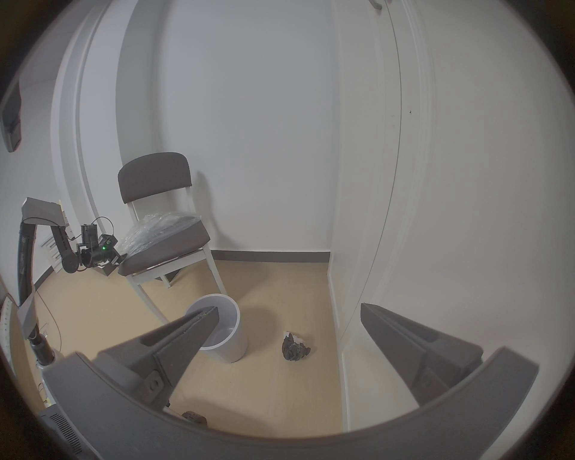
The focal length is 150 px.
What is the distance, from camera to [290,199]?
2.833 feet

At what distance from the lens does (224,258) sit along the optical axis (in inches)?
43.26

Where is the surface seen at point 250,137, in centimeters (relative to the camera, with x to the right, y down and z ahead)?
(-19.1, -47.4, 71.1)

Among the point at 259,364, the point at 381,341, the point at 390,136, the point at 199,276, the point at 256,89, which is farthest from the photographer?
the point at 199,276

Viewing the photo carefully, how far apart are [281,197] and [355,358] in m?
0.786

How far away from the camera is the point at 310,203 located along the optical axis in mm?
868

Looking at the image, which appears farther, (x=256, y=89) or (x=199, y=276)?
(x=199, y=276)

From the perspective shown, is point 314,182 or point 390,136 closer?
point 390,136

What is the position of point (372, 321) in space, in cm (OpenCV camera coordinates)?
(5.0, 5.4, 7.8)

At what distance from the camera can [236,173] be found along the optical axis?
807 mm

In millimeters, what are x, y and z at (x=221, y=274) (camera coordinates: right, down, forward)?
(-447, 296, 978)

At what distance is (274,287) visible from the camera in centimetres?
88.1

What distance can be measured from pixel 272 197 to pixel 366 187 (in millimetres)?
609

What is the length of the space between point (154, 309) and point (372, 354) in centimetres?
80.4

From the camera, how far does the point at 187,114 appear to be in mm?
638

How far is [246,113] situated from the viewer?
2.128ft

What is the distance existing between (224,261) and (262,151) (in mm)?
802

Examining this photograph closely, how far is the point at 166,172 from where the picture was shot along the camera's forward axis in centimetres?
63.7

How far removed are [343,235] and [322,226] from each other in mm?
411

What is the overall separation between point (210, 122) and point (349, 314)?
1.054 metres

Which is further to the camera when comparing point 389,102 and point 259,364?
point 259,364

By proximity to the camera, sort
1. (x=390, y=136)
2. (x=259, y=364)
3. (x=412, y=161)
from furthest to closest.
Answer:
(x=259, y=364), (x=390, y=136), (x=412, y=161)

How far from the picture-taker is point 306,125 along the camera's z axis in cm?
66.7
